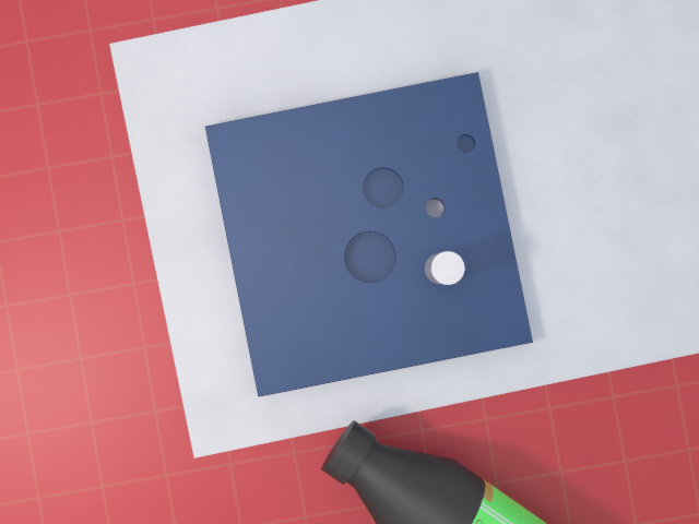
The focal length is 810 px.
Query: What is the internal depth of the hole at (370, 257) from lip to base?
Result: 6 mm
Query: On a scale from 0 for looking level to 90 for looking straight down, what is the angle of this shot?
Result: 89°
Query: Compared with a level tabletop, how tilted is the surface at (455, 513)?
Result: 21°
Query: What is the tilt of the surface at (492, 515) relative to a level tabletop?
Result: 42°
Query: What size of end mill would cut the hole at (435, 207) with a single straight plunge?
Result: 11 mm
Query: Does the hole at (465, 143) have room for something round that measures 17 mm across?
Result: no
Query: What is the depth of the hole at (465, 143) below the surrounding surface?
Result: 4 mm
